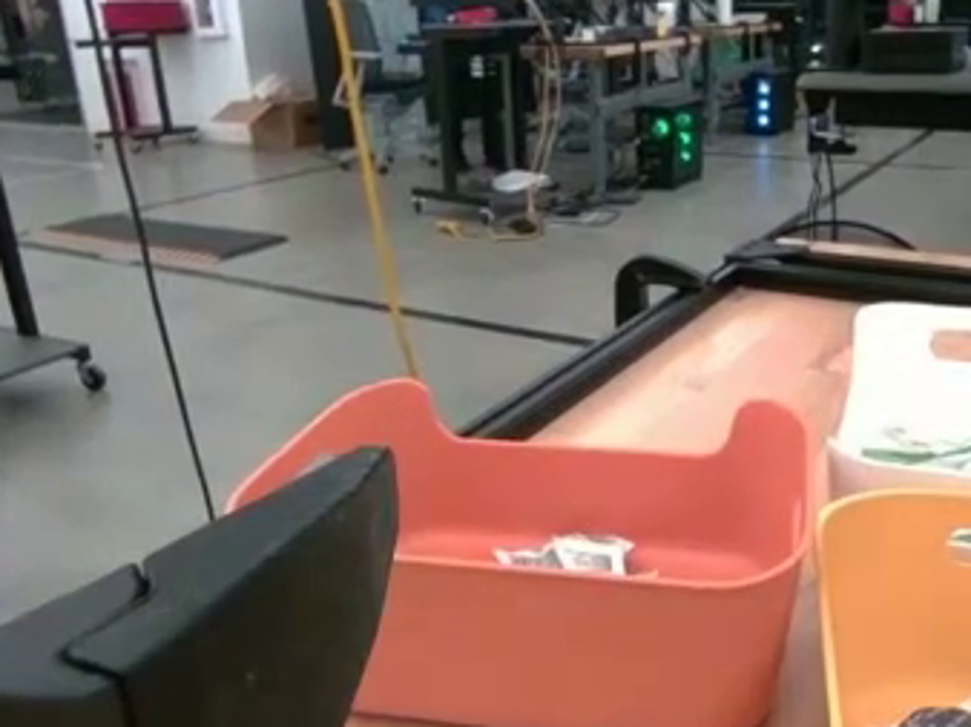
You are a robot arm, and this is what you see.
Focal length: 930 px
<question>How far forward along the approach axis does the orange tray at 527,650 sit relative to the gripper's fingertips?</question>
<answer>14.8 centimeters</answer>
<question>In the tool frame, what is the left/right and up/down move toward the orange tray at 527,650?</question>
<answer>left 4.1 centimeters, down 15.0 centimeters</answer>
